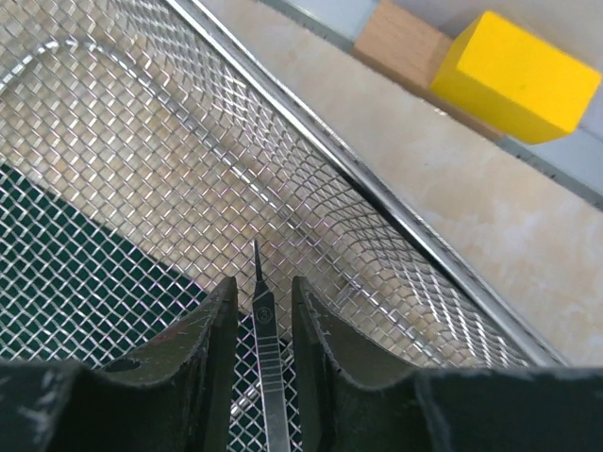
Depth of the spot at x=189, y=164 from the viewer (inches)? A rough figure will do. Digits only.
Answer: 6
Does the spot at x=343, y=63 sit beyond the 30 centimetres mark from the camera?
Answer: no
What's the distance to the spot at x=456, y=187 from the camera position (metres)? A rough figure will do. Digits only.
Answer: 0.17
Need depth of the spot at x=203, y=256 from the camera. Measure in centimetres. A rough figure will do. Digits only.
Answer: 16
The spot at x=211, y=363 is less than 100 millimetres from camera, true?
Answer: yes
